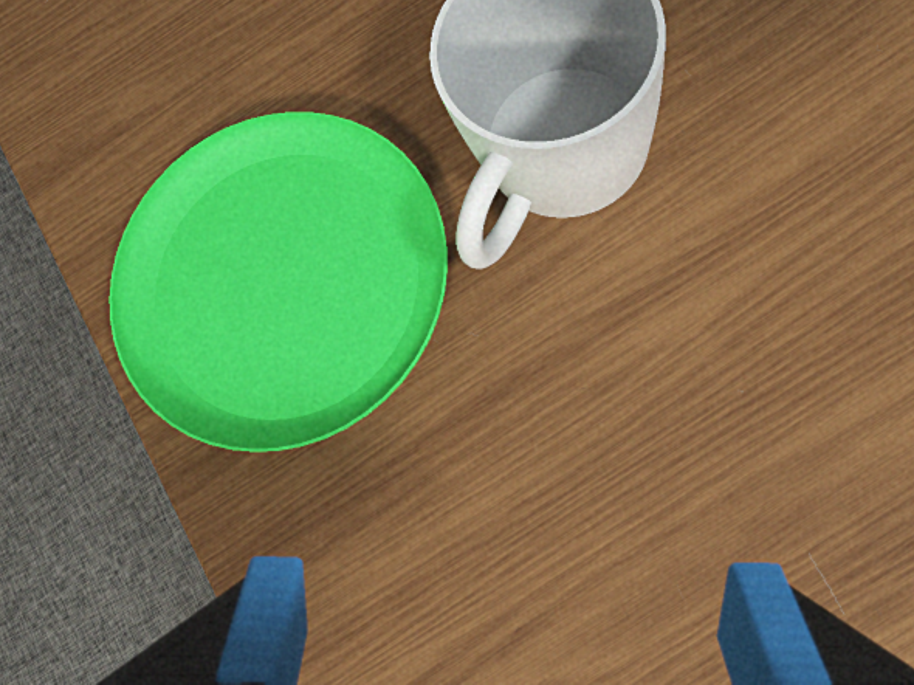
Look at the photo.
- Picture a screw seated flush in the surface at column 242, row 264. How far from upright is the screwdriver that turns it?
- approximately 0°
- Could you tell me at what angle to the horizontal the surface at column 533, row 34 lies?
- approximately 84°
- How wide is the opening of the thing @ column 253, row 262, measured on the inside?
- approximately 15.6cm
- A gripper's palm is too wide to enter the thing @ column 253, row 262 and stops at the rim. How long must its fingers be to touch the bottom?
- approximately 1.3cm
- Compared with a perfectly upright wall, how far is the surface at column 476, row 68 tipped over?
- approximately 5°
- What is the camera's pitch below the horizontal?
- approximately 71°
